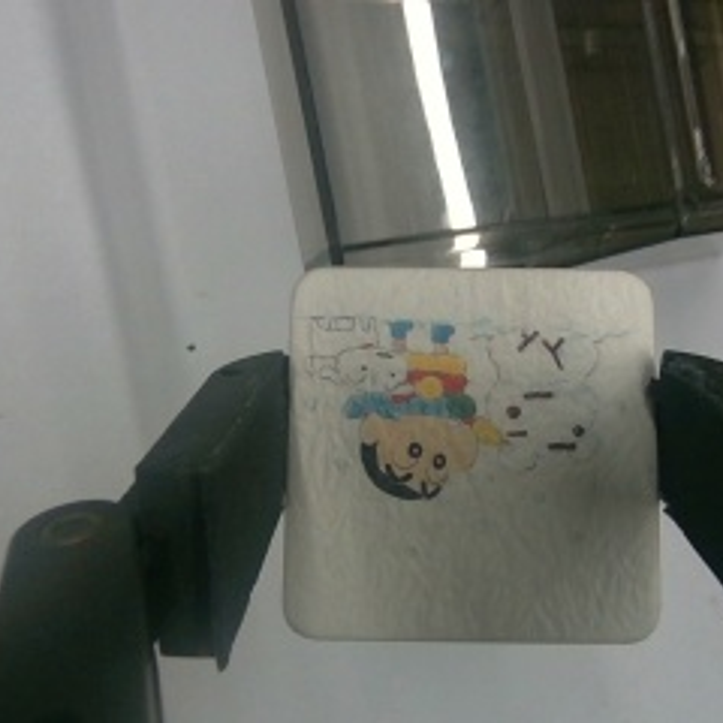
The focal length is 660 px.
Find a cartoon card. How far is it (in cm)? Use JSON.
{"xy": [471, 510], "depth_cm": 8.6}
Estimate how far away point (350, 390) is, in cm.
8.8
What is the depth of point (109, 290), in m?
0.194
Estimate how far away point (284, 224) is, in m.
0.215
